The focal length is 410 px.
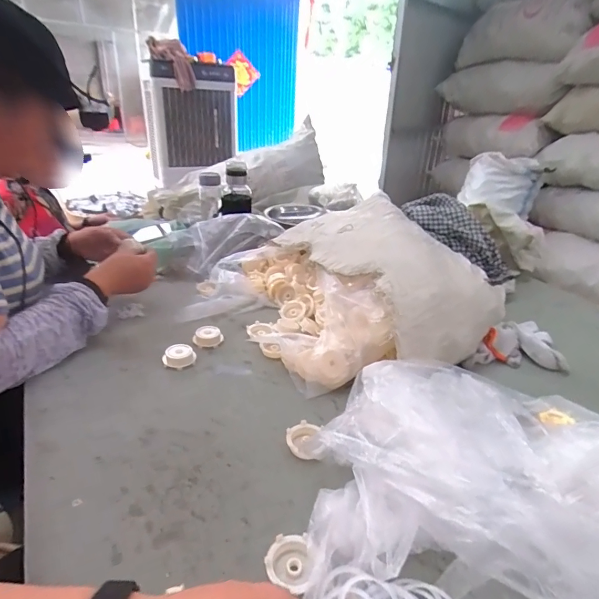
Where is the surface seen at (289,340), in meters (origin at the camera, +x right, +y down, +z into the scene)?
(-0.018, 0.073, 0.735)

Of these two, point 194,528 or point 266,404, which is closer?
point 194,528

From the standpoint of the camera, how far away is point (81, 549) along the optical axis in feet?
1.362

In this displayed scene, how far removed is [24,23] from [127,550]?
726mm

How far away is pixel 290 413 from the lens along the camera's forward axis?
23.93 inches

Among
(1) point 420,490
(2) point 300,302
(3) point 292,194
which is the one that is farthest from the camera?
(3) point 292,194

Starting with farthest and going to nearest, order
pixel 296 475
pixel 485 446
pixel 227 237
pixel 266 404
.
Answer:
1. pixel 227 237
2. pixel 266 404
3. pixel 296 475
4. pixel 485 446

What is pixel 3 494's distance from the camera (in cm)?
81.4

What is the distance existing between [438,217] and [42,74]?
0.862m

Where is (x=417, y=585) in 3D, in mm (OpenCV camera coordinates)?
(113, 273, 392)

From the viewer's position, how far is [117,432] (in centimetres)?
56.0

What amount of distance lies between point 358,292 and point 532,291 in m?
0.569

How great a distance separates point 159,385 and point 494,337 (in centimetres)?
58.9

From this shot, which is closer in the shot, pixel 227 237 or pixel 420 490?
pixel 420 490

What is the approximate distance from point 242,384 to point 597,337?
734 millimetres

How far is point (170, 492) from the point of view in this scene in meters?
0.480

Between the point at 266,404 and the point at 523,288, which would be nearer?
the point at 266,404

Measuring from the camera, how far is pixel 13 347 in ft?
1.997

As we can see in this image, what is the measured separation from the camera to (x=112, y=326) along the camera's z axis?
807mm

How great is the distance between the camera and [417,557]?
1.384ft

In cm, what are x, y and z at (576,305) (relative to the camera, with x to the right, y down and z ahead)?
(67.0, 1.5, 99.3)

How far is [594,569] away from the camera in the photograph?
0.313 metres

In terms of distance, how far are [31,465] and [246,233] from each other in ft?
2.315
